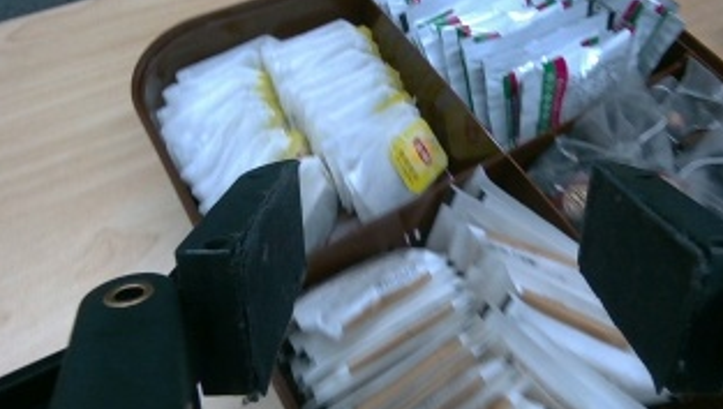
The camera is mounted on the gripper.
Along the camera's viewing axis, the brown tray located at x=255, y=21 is 25 cm out.
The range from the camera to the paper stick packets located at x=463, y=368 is 17 cm.
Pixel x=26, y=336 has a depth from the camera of 23 cm.
